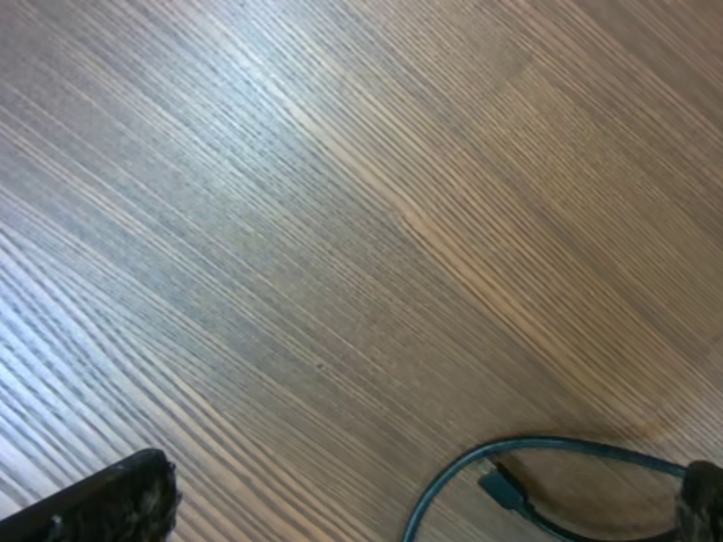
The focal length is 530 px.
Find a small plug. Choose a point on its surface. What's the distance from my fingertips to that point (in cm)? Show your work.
Where the fingertips would meet: at (428, 482), depth ≈ 9.5 cm
Small plug: at (500, 482), depth ≈ 25.8 cm
Ahead = object depth − fingertip depth = 25.8 − 9.5 = 16.3 cm
Right of the fingertips ≈ 3.4 cm
Down from the fingertips ≈ 5.8 cm
Total distance = √(ahead² + right² + down²) = √(16.3² + 3.4² + 5.8²) = 17.6 cm
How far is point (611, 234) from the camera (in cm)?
25.6
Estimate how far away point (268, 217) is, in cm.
24.4
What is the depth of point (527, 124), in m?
0.25
